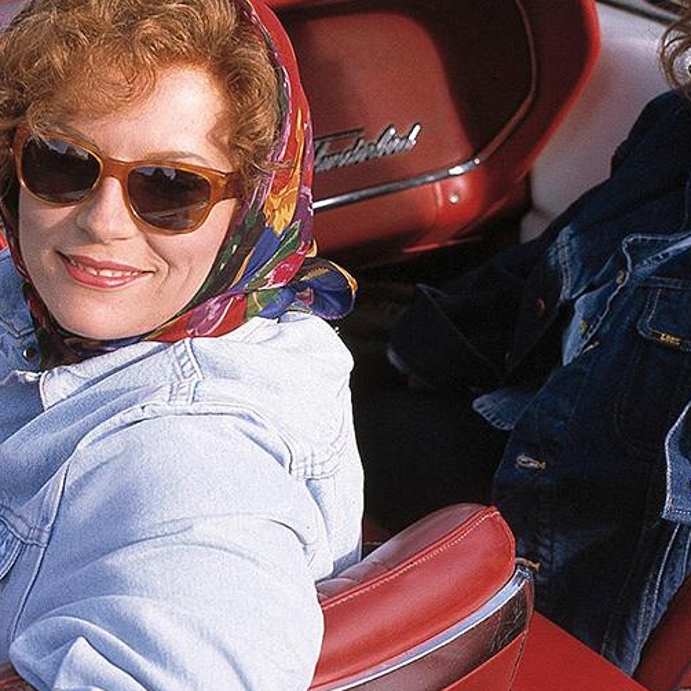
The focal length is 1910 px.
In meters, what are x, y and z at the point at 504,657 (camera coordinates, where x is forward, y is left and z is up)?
(1.65, -0.14, -0.27)

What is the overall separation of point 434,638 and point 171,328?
0.34m

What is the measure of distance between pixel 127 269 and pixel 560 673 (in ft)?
2.62

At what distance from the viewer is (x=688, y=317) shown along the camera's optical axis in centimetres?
237

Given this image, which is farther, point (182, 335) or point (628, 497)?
point (628, 497)

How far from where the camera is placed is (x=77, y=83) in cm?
156

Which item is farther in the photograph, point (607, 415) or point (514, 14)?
point (514, 14)

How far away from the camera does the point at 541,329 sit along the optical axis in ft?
8.78

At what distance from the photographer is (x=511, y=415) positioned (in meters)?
2.63

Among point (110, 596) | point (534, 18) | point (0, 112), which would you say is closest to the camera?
point (110, 596)

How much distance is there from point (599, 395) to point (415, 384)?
649mm

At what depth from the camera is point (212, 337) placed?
1.59 metres

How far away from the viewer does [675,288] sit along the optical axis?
240 cm

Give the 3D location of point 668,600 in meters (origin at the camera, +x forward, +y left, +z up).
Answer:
(2.26, -0.38, -0.30)

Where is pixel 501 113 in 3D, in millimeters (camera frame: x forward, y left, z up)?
(3326, -270, 401)

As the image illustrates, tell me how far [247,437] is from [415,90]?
5.88ft

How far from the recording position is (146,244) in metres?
1.57

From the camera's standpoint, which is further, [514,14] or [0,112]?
[514,14]

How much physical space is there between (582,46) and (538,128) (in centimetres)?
17

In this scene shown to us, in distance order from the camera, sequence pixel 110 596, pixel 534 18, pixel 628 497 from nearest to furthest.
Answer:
1. pixel 110 596
2. pixel 628 497
3. pixel 534 18

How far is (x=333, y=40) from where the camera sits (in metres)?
3.08

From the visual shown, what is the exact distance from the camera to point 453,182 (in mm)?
3321

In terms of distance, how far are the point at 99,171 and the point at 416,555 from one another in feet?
1.36
